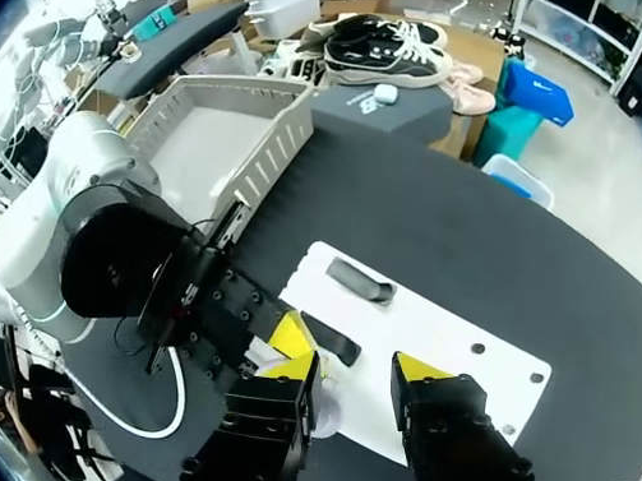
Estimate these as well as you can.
Is it the case that the white stand board near (x=434, y=331) is closer to the camera than the point at (x=424, y=184)? Return a boolean.
true
Tell me the distance from the camera to the point at (x=332, y=281). Round it.
The camera is 27cm from the point at (x=332, y=281).
Find the distance between the point at (x=415, y=123) and the camera. Round it.
It's about 51cm away.
Looking at this photo, is the point at (x=558, y=193) or the point at (x=461, y=354) farther from where the picture was taken?
The point at (x=558, y=193) sits farther back.
Which is at less depth: the point at (x=220, y=231) or the point at (x=568, y=125)?
Pretty sure it's the point at (x=220, y=231).
how far the point at (x=461, y=354) from the white stand board near (x=434, y=331)
Round it.
I get 4cm.
